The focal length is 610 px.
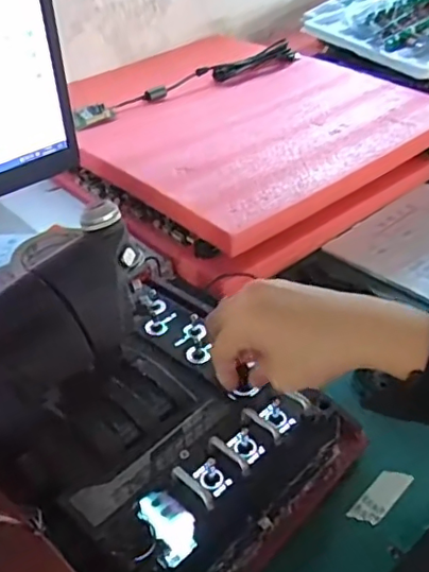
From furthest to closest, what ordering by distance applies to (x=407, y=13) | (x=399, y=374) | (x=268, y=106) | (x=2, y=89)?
(x=407, y=13), (x=268, y=106), (x=2, y=89), (x=399, y=374)

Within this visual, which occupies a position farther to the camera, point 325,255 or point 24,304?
point 325,255

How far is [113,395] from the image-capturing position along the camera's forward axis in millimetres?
436

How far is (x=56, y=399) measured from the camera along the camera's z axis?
43.2cm

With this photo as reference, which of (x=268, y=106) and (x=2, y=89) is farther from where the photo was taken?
(x=268, y=106)

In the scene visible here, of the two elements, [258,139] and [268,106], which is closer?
[258,139]

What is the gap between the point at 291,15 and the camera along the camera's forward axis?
112.4cm

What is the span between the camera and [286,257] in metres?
0.65

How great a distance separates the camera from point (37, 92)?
2.055 ft

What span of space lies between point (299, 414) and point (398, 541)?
111mm

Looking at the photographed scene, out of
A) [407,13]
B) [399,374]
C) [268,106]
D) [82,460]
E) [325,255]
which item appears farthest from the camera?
[407,13]

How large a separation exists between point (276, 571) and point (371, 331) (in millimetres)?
181

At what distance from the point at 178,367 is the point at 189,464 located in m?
0.08

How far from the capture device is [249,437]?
0.41m

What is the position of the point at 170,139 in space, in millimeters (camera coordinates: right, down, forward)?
(-54, -180, 746)

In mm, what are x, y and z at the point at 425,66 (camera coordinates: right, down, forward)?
(288, -301, 833)

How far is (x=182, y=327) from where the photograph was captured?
0.51 metres

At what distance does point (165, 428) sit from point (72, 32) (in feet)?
2.21

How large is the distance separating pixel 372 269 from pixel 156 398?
0.32 m

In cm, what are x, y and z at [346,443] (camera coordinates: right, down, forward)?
(10.0, 11.9, 46.9)

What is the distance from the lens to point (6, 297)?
1.437 ft

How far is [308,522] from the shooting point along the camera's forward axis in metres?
0.43

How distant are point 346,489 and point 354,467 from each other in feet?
0.06
